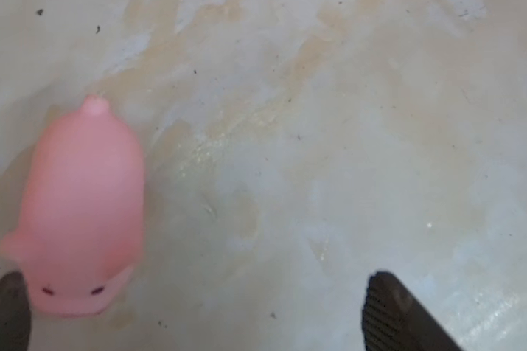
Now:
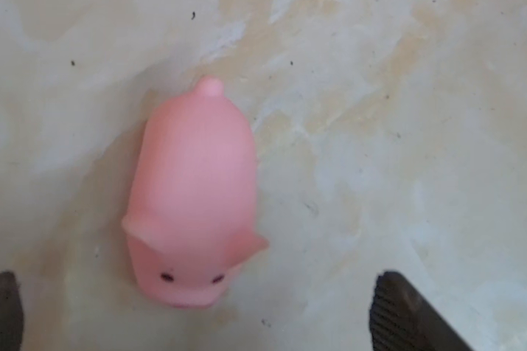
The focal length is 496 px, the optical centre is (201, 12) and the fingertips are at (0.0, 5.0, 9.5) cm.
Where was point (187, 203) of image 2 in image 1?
[63, 221]
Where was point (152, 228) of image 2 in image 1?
[28, 246]
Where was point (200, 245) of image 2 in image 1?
[77, 260]
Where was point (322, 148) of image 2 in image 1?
[222, 154]
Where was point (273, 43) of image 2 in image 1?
[178, 53]
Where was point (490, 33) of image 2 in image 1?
[395, 32]
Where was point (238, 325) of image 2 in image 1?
[134, 327]
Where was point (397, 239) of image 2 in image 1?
[293, 238]
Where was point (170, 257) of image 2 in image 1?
[47, 273]
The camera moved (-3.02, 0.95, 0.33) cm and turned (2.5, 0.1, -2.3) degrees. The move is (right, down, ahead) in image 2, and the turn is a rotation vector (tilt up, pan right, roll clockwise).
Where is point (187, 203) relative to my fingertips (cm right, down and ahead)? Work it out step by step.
In image 1: (63, 221)
Lens distortion: small
Without the rotation = (63, 221) rotated by (-2.5, -0.1, 2.3) degrees = (50, 241)
Disparity in x = 50 − 187 = -137 px
Pixels from centre = 50 − 201 = -151 px
Depth = (focal length × move right − pixels from centre × move ahead) / disparity = (496 × (-3.02) − (-151) × 0.33) / (-137) = (-1497.92 − (-49.83)) / (-137) = -1448.09 / (-137) = 10.6 cm
Right of the camera ≈ -0.3 cm
Down from the camera ≈ 3.8 cm
Offset = (right, down, depth) − fingertips = (-0.3, 3.8, 10.6) − (0.0, 5.0, 9.5) = (-0.3, -1.2, 1.1) cm
Between the fingers? no
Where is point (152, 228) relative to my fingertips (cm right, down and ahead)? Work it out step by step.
In image 1: (28, 246)
Lens distortion: small
Without the rotation = (28, 246) rotated by (-2.5, -0.1, 2.3) degrees = (13, 266)
Disparity in x = 13 − 152 = -139 px
Pixels from centre = 13 − 201 = -188 px
Depth = (focal length × move right − pixels from centre × move ahead) / disparity = (496 × (-3.02) − (-188) × 0.33) / (-139) = (-1497.92 − (-62.04)) / (-139) = -1435.88 / (-139) = 10.3 cm
Right of the camera ≈ -1.0 cm
Down from the camera ≈ 4.2 cm
Offset = (right, down, depth) − fingertips = (-1.0, 4.2, 10.3) − (0.0, 5.0, 9.5) = (-1.0, -0.8, 0.8) cm
Between the fingers? maybe
